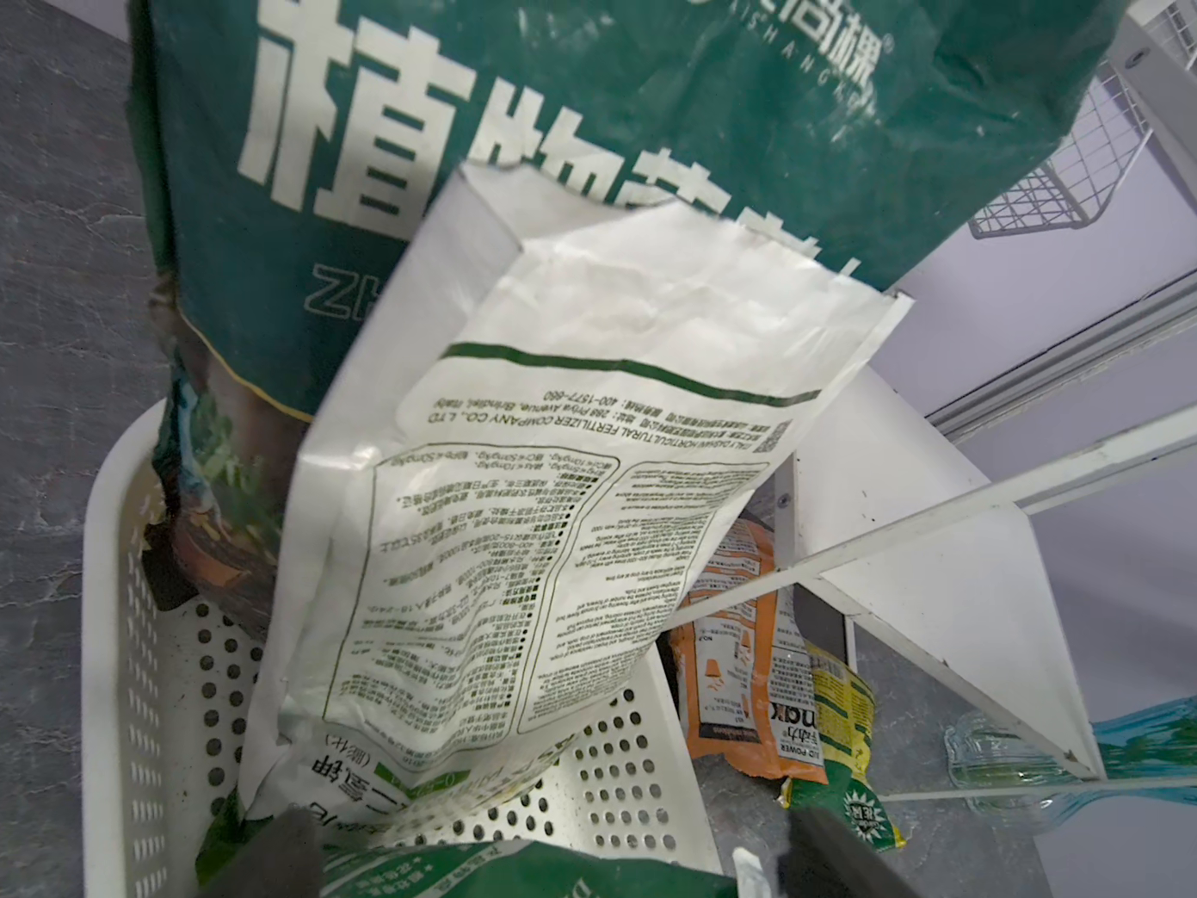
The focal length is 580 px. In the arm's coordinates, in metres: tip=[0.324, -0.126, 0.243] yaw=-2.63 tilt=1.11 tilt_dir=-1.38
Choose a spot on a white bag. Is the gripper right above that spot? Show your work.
White bag: at (594, 363)
Spot straight below the gripper: (347, 859)
Gap right in the picture ≈ 0.004 m
Gap up in the picture ≈ 0.091 m
Picture right, in the arm's axes = (cos(yaw), sin(yaw)) = (cos(-2.63), sin(-2.63)) = (-0.872, -0.490)
Picture up, in the arm's axes = (-sin(yaw), cos(yaw)) = (0.490, -0.872)
Move = gap right × picture right + gap up × picture up = 0.004 × (-0.872, -0.490) + 0.091 × (0.490, -0.872) = (0.041, -0.081) m
Goal = tip + move = (0.324, -0.126) + (0.041, -0.081) = (0.365, -0.207) m
Distance to move = √(0.041² + (-0.081)²) = 0.091 m
Lined up (within 0.02 m)? 0.091 ≥ 0.02, so no
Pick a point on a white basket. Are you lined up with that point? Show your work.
White basket: at (617, 802)
Spot straight below the gripper: (347, 859)
Gap right in the picture ≈ 0.165 m
Gap up in the picture ≈ 0.031 m
Picture right, in the arm's axes = (cos(yaw), sin(yaw)) = (cos(-2.63), sin(-2.63)) = (-0.872, -0.490)
Picture up, in the arm's axes = (-sin(yaw), cos(yaw)) = (0.490, -0.872)
Move = gap right × picture right + gap up × picture up = 0.165 × (-0.872, -0.490) + 0.031 × (0.490, -0.872) = (-0.129, -0.108) m
Goal = tip + move = (0.324, -0.126) + (-0.129, -0.108) = (0.195, -0.234) m
Distance to move = √((-0.129)² + (-0.108)²) = 0.168 m
Lined up (within 0.02 m)? 0.168 ≥ 0.02, so no
